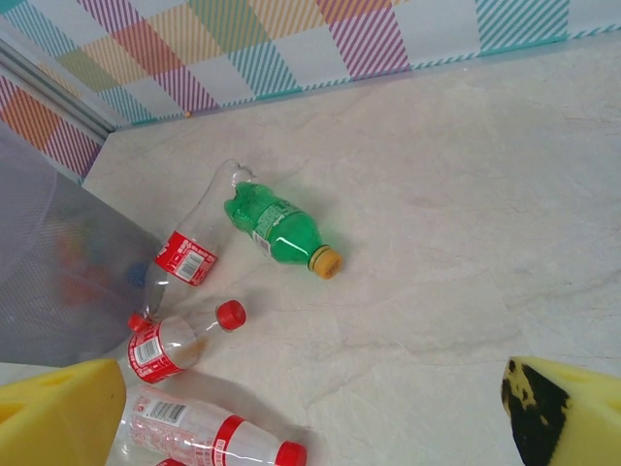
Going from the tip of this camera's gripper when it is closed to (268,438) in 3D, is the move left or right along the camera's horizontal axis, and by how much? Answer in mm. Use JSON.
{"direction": "left", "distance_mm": 35}

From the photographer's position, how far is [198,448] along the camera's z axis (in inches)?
13.28

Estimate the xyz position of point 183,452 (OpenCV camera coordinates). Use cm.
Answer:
(-11.1, 19.8, 34.3)

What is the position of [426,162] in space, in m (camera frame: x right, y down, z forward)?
(0.133, -0.079, 0.419)

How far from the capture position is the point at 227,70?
607 millimetres

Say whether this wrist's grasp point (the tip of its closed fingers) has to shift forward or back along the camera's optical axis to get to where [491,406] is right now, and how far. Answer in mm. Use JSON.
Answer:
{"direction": "forward", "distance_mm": 201}

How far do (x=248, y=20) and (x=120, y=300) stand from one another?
40.2cm

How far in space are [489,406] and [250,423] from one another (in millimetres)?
209

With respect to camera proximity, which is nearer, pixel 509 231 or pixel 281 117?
pixel 509 231

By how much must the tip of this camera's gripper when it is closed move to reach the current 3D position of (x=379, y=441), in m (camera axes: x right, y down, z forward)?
(0.061, 0.139, 0.225)

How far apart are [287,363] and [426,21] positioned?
423 mm

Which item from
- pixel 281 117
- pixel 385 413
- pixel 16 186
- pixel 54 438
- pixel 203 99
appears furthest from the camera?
pixel 203 99

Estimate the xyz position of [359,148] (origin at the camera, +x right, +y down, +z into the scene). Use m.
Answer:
(0.066, -0.107, 0.473)

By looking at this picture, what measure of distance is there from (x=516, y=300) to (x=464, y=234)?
0.251 feet

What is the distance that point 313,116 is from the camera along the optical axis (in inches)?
21.25

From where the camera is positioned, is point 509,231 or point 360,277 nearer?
point 509,231

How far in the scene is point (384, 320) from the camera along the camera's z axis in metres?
0.362

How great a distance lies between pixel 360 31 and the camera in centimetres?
48.6

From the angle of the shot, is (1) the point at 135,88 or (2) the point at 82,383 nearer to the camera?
(2) the point at 82,383

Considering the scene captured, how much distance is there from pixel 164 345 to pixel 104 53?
1.736ft

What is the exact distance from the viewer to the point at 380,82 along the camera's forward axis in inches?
20.12

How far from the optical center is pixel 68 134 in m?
0.805

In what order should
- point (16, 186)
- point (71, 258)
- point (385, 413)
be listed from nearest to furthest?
point (385, 413), point (16, 186), point (71, 258)

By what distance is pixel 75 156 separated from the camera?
0.817m

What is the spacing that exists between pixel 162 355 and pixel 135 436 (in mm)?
77

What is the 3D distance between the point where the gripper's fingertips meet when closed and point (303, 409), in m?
0.298

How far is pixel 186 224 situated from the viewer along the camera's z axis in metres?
0.465
